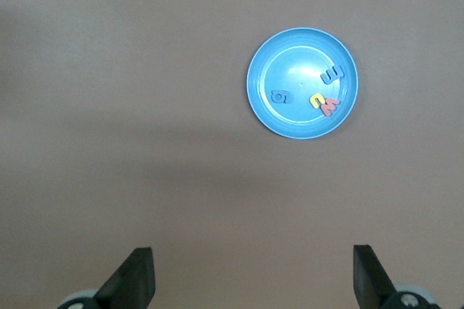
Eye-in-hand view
the blue plate how wide
Write numbers in words.
=> Twenty centimetres.
Give me the range from the camera to the blue plate. Write numbers in words.
=> Sixty-two centimetres.
